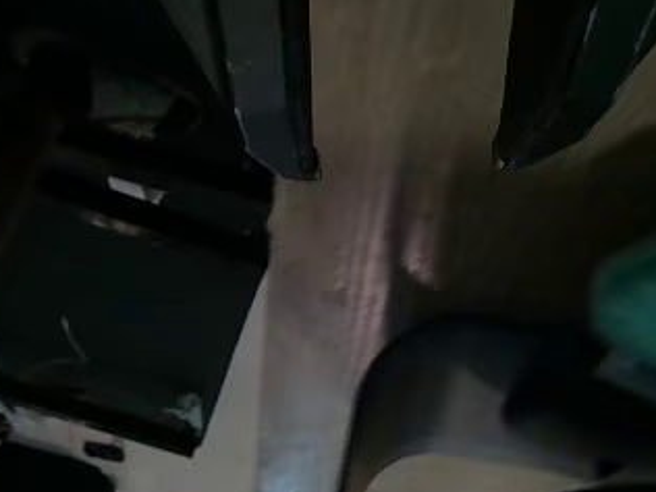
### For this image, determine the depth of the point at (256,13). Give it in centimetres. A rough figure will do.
8

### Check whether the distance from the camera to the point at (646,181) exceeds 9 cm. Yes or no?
Yes.

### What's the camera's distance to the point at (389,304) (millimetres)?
223

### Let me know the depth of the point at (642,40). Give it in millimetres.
78

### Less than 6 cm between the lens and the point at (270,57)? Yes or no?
No.

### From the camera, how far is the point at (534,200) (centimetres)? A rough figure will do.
18

